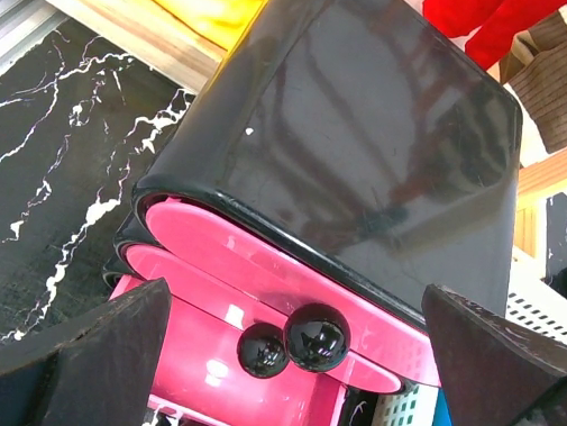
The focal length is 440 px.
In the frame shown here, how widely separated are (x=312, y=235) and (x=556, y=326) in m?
0.319

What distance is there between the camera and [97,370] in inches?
3.75

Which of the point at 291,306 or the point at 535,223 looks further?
the point at 535,223

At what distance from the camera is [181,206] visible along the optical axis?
0.557ft

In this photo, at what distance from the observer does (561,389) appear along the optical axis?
0.070 metres

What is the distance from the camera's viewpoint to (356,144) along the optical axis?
0.203 m

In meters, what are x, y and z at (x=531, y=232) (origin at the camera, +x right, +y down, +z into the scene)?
(0.285, 0.022, 0.486)

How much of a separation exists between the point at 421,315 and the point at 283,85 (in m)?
0.118

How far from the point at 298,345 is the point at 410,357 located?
6.2 centimetres

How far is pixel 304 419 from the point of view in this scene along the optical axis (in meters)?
0.313

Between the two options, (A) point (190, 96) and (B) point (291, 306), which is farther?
(A) point (190, 96)

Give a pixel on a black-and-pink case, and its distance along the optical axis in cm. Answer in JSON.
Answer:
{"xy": [337, 133], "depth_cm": 20.1}

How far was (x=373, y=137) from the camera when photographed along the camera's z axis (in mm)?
211

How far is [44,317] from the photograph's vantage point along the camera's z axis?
28.2 centimetres

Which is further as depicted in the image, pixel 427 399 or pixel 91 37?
pixel 91 37

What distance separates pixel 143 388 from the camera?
0.406 feet

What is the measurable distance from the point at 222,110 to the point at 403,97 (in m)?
0.103

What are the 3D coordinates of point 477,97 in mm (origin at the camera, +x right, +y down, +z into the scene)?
(119, -71, 266)
